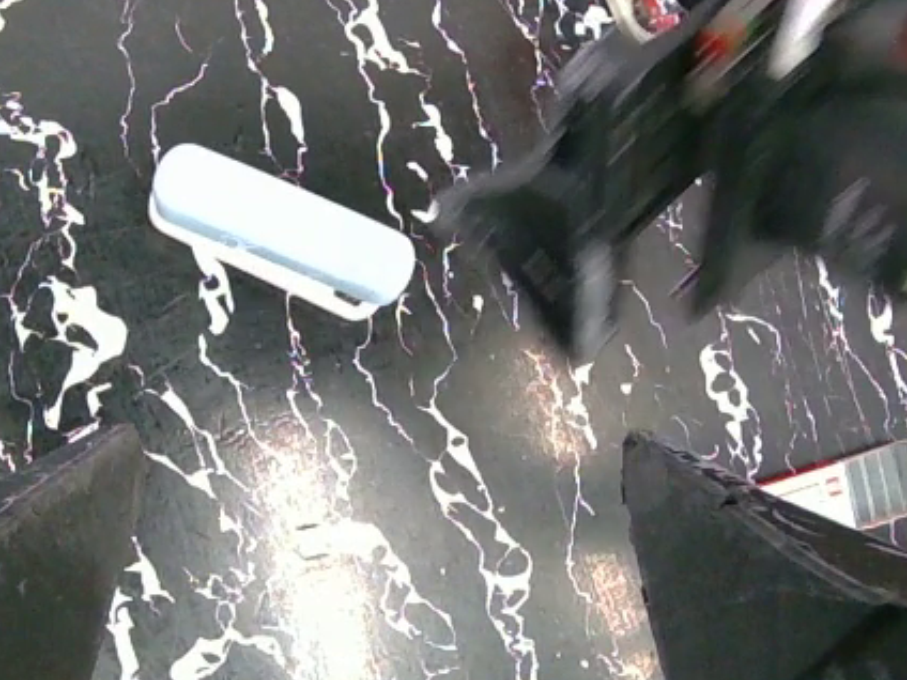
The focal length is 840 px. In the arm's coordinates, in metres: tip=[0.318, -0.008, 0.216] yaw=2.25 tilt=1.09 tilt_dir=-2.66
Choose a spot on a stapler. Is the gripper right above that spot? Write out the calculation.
Stapler: pixel (281, 229)
Where the gripper would land: (202, 473)
Error right in the image: about 0.018 m
Error up in the image: about 0.091 m
Image right, in the arm's axes = (cos(yaw), sin(yaw)) = (cos(2.25), sin(2.25)) = (-0.628, 0.778)
Image up, in the arm's axes = (-sin(yaw), cos(yaw)) = (-0.778, -0.628)
Move = error right * image right + error up * image up = 0.018 * (-0.628, 0.778) + 0.091 * (-0.778, -0.628) = (-0.082, -0.043) m
Goal = tip + move = (0.318, -0.008) + (-0.082, -0.043) = (0.236, -0.051) m
Distance to move = sqrt((-0.082)^2 + (-0.043)^2) = 0.093 m
Lined up (within 0.02 m)? 0.093 >= 0.02, so no
